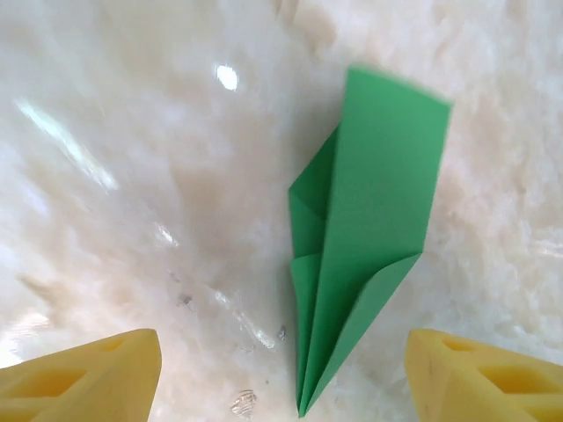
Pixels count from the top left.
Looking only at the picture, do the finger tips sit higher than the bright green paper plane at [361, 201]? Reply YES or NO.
NO
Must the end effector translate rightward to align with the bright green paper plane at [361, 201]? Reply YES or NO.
YES
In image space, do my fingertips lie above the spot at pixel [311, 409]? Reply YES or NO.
YES
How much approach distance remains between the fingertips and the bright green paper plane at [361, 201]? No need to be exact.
10cm
